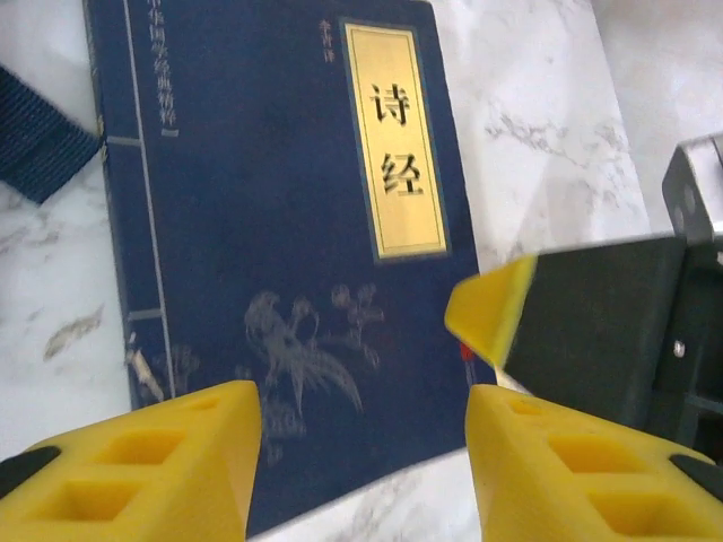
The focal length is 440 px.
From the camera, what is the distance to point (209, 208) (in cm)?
13.5

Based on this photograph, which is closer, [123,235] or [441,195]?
[123,235]

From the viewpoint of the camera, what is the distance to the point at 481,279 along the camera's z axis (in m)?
0.143

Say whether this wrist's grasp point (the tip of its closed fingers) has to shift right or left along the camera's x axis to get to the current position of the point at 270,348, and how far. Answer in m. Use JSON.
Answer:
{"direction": "left", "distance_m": 0.029}

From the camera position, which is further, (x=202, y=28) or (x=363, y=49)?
(x=363, y=49)

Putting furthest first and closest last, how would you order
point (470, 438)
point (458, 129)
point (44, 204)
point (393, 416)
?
point (458, 129) > point (393, 416) > point (44, 204) > point (470, 438)

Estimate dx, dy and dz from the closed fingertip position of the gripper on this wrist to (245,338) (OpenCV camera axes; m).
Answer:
(-0.036, -0.009, 0.040)

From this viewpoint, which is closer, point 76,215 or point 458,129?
point 76,215

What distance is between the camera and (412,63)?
0.184 metres

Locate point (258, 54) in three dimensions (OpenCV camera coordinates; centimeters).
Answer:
(-3.6, -7.5, 15.4)

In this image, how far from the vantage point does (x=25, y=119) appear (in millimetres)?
116

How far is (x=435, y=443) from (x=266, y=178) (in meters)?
0.116

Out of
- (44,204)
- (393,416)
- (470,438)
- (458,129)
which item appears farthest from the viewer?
(458,129)

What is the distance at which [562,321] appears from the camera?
0.118 m

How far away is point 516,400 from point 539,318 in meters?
0.045

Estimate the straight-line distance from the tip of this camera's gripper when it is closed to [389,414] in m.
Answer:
0.070

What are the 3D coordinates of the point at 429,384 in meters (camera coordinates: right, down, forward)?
(0.027, 0.045, 0.173)

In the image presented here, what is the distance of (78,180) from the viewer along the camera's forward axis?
0.404 ft

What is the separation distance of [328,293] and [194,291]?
4.6cm

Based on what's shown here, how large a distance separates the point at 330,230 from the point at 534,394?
0.086m

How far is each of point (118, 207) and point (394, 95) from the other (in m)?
0.113

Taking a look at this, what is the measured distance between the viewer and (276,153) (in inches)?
5.98

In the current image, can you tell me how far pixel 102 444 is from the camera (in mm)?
65

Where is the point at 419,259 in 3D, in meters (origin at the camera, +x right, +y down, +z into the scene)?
(0.024, -0.004, 0.177)

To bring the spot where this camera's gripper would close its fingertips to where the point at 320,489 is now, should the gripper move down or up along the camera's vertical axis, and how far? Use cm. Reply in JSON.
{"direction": "down", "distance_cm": 4.1}

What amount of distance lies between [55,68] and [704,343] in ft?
0.615

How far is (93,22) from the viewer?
124 millimetres
